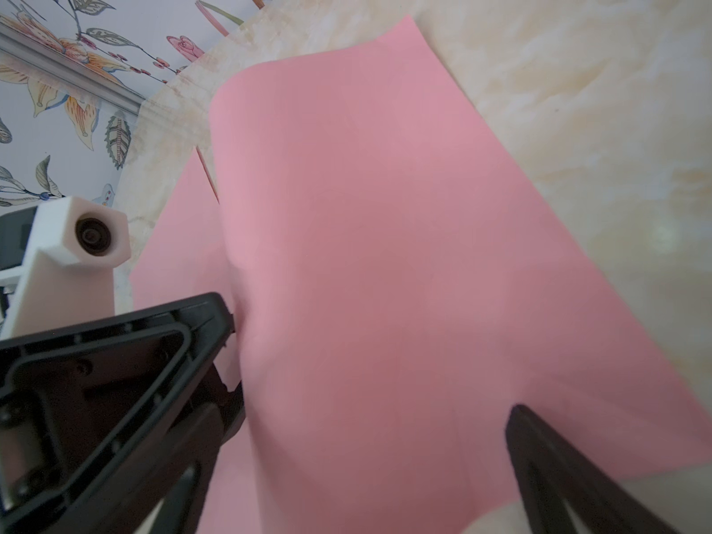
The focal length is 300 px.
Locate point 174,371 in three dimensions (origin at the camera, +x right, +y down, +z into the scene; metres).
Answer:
(-0.056, 0.030, 0.095)

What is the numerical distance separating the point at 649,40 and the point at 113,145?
75.8cm

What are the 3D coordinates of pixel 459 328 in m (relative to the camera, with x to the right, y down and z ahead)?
(0.038, 0.021, 0.109)

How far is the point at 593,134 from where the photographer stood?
9.6 centimetres

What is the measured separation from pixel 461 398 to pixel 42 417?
12.9 cm

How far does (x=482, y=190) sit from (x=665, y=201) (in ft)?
0.17

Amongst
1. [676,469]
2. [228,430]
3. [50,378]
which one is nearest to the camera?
[676,469]

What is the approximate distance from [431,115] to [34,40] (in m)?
0.69

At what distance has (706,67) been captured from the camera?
0.08 meters

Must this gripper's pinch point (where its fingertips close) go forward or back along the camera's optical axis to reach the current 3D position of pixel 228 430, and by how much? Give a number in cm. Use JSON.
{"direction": "forward", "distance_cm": 4.1}

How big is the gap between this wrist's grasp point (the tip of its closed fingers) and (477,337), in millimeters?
47

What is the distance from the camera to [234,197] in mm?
137

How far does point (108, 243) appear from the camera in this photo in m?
0.15

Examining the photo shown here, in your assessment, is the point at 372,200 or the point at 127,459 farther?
the point at 372,200

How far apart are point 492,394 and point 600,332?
37 mm

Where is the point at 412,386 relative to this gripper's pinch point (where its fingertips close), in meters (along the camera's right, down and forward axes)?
(0.018, -0.006, 0.016)

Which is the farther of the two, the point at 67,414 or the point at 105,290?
the point at 105,290

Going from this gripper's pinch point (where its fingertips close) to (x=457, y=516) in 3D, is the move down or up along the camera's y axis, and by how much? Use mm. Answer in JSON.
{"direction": "down", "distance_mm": 30}

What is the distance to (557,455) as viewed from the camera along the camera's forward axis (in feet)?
0.24

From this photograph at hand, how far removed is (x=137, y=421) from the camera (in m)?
0.09

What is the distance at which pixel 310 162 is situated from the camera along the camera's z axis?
0.450 ft

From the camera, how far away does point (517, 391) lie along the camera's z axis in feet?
0.32

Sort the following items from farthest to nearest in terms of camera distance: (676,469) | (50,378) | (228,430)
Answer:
(228,430) → (50,378) → (676,469)

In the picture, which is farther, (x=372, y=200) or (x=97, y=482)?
(x=372, y=200)

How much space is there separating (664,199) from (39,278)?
0.23m

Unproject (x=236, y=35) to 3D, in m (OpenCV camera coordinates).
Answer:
(-0.132, -0.240, 0.326)

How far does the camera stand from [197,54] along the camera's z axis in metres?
0.40
